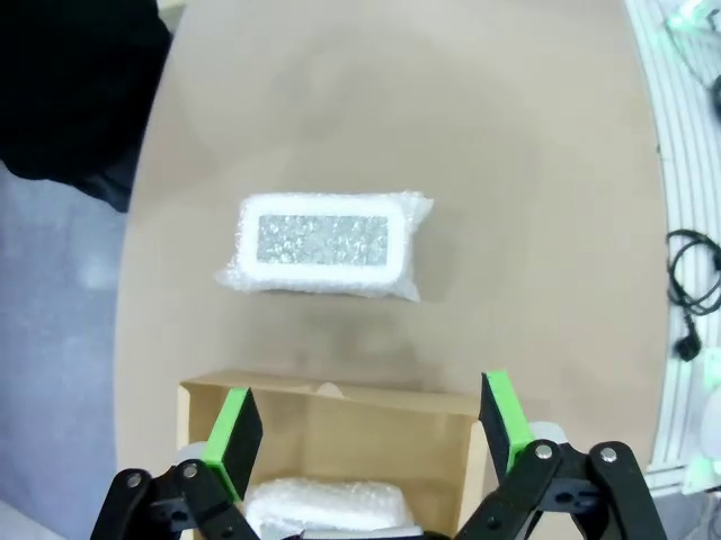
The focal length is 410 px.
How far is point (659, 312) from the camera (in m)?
0.357
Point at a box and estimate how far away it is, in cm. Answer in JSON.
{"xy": [414, 441], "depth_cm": 36.1}
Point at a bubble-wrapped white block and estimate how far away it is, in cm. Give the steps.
Location: (309, 242)
Edge pixels: (237, 236), (411, 246)
Span in the image = √((411 - 237)² + (246 - 236)²) = 174 px
Physical span ≈ 14.6 cm
Distance = focal length · physical span / span in the image = 410 · 14.6 / 174 = 34.4 cm
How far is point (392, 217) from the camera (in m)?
0.330
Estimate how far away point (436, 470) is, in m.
0.356
